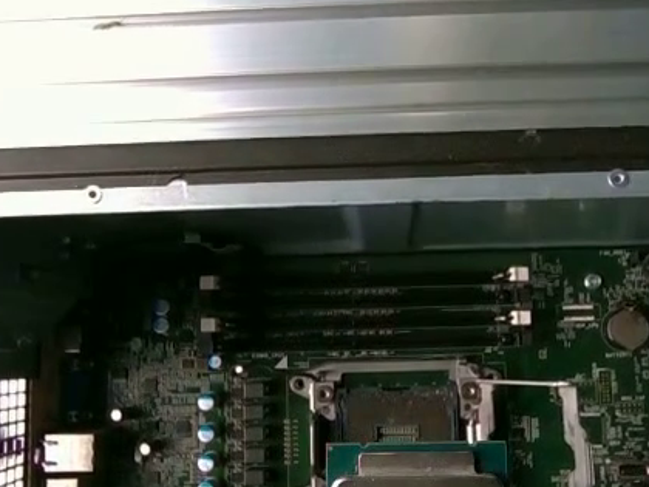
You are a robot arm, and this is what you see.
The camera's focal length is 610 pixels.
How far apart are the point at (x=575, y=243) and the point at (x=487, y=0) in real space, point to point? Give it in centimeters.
15.3 centimeters.
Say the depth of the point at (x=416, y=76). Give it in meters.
0.345 meters.
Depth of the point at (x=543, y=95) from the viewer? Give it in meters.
0.335 meters.
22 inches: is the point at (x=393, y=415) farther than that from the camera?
No.
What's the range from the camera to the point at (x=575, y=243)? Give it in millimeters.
288 millimeters.
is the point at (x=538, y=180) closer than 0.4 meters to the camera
Yes.
